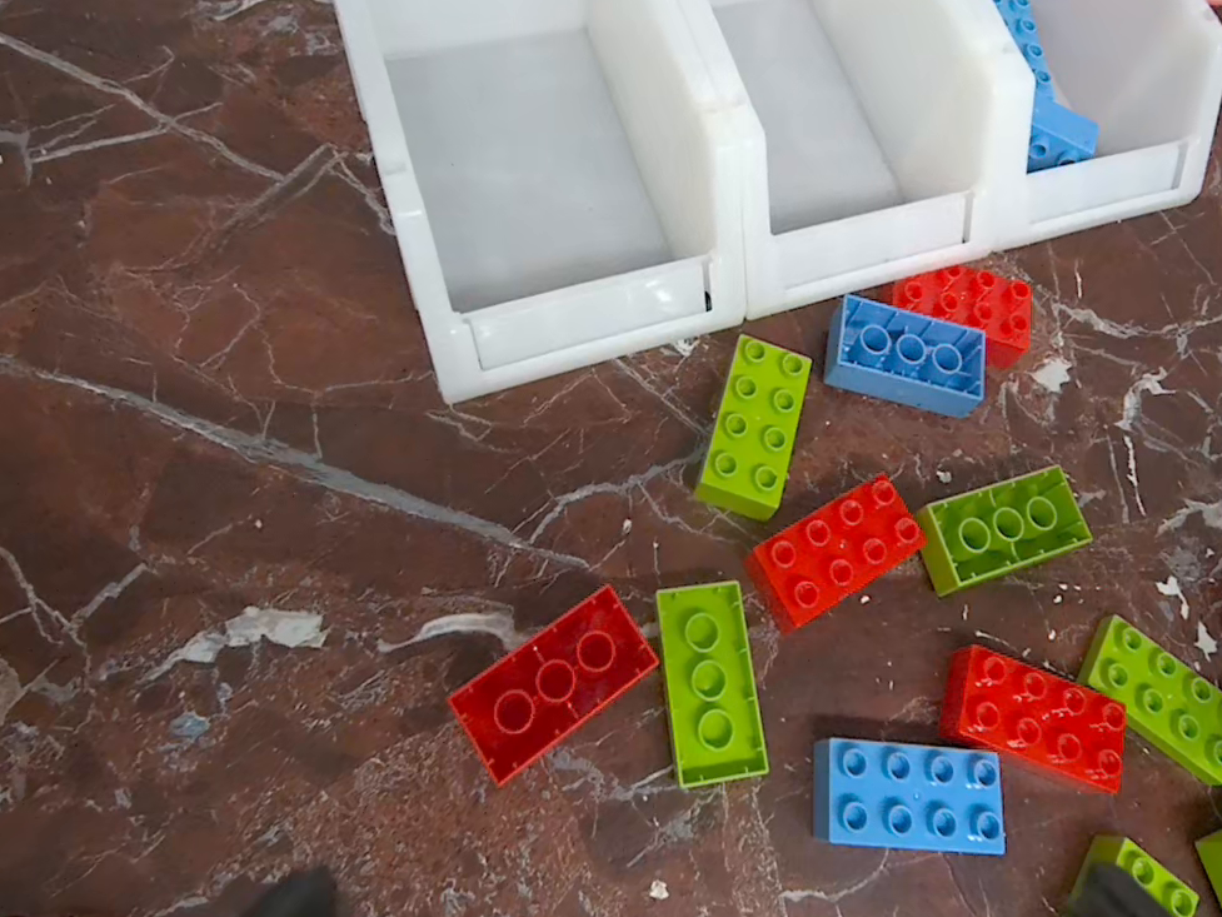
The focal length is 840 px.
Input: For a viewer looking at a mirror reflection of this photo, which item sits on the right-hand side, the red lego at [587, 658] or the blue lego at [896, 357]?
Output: The red lego
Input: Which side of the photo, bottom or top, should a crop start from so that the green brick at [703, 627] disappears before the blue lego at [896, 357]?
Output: Bottom
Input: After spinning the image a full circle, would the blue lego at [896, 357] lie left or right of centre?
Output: Right
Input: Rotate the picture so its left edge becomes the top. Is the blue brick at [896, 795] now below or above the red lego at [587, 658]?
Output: Below
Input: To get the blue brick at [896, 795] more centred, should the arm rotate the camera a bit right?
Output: Yes
